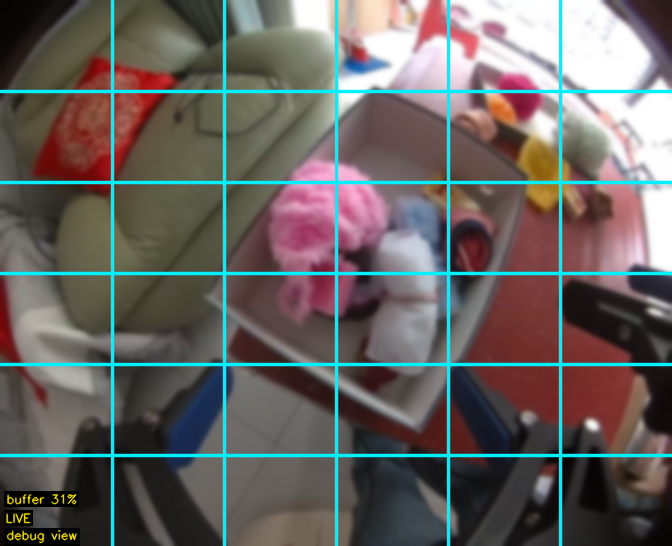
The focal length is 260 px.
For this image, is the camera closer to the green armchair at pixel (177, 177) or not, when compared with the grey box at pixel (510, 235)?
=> No
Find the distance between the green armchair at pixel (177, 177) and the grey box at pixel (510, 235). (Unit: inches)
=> Approximately 23.1 inches
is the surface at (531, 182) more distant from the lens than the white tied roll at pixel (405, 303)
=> Yes
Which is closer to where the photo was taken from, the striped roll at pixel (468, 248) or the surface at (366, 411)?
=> The striped roll at pixel (468, 248)
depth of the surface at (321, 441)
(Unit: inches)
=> Approximately 30.9 inches
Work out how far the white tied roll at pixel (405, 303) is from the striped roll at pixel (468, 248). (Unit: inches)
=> Approximately 3.5 inches
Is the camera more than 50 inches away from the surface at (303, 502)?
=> No
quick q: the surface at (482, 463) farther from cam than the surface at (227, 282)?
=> Yes
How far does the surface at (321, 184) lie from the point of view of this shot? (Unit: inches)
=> Approximately 7.2 inches
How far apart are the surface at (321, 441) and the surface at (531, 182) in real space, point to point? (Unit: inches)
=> Approximately 36.5 inches
